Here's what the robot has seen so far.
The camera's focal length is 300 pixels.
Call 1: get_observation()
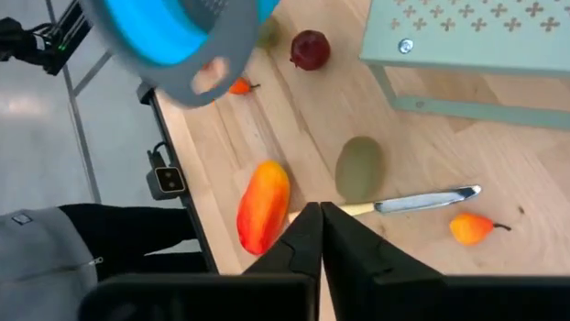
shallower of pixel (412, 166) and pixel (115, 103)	Pixel (412, 166).
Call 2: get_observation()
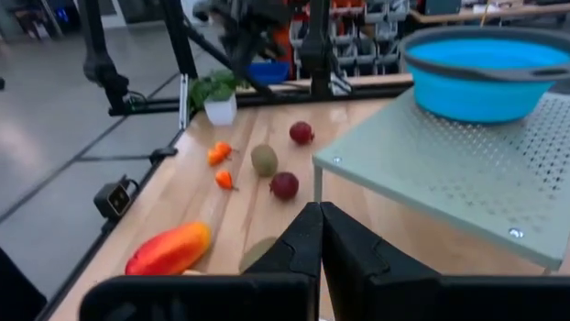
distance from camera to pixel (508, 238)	22.2 cm.
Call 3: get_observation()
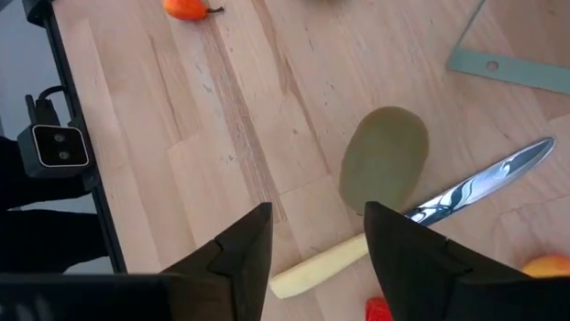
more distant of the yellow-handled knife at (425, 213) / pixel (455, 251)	The yellow-handled knife at (425, 213).
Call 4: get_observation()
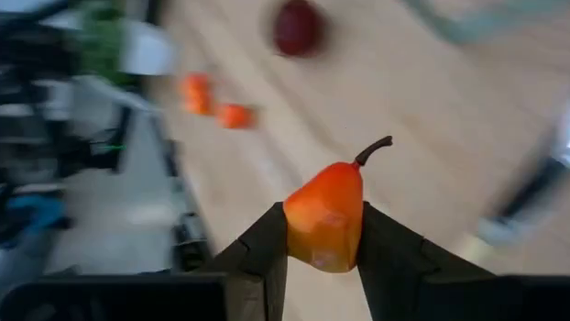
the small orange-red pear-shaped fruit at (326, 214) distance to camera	9.0 cm.
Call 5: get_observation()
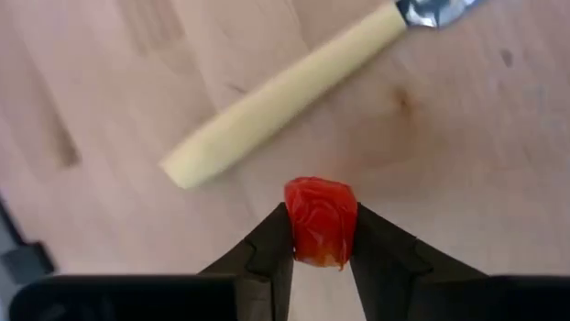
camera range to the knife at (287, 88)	10.5 cm.
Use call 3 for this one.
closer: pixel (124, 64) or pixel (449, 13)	Pixel (449, 13).
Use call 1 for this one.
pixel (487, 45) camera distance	16.6 cm.
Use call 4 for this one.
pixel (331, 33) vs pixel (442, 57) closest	Pixel (442, 57).
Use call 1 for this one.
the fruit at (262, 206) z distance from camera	35.8 cm.
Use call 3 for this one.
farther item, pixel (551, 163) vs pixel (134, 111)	Pixel (134, 111).
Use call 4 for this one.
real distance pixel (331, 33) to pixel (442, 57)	9.9 cm.
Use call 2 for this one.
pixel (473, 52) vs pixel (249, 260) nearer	Pixel (249, 260).
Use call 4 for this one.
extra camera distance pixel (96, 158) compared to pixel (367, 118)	48.3 cm.
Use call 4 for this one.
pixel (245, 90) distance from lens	34.3 cm.
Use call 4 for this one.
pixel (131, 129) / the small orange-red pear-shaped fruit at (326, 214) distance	69.9 cm.
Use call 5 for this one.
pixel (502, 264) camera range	10.5 cm.
